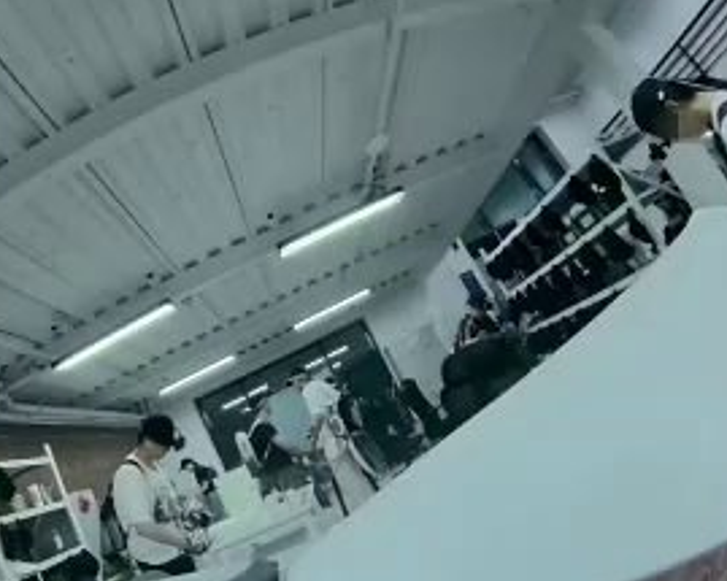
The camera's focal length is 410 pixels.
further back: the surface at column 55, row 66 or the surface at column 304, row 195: The surface at column 304, row 195
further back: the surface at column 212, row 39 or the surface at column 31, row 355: The surface at column 31, row 355
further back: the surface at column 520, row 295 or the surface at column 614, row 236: The surface at column 520, row 295
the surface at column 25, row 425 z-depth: 3.23 metres
